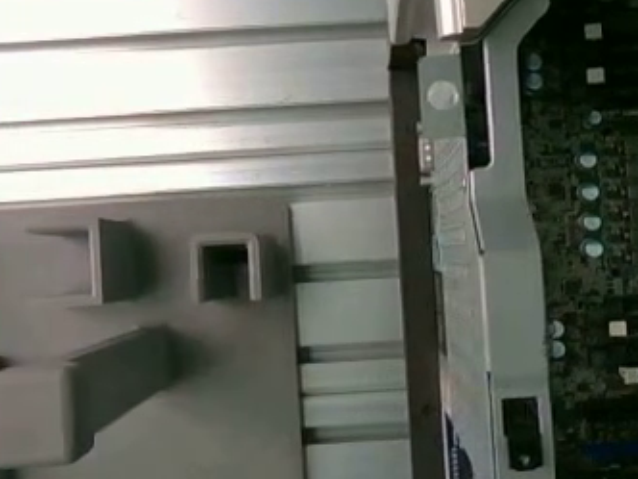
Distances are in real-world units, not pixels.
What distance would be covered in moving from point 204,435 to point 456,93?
0.745 feet

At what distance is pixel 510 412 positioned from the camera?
0.670 ft

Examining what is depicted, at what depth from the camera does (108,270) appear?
348 millimetres

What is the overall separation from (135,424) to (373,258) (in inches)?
5.53

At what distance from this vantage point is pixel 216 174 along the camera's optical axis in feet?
1.252

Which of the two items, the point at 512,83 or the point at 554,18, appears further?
the point at 554,18

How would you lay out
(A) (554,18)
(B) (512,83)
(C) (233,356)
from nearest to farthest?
(B) (512,83) < (A) (554,18) < (C) (233,356)

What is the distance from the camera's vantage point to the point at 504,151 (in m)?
0.220

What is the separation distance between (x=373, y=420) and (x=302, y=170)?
12.8 centimetres

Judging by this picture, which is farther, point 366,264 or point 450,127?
point 366,264

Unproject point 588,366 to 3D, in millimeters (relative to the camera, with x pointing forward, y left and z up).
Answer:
(349, -126, -59)

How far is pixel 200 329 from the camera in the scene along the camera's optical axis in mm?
376

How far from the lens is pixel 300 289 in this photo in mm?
378

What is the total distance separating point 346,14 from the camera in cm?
37.8

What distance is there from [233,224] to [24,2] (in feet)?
0.507

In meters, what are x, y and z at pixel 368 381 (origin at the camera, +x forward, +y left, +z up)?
(0.376, -0.024, -0.070)

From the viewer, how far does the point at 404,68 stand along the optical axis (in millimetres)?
355

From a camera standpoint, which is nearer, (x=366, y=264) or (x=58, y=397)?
(x=58, y=397)

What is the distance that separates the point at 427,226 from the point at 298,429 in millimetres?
117

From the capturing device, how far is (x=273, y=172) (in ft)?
1.247

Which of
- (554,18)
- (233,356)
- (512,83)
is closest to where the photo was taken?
(512,83)

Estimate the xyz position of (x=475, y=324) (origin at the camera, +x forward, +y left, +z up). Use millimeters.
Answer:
(223, -46, -25)

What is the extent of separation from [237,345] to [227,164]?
89 millimetres
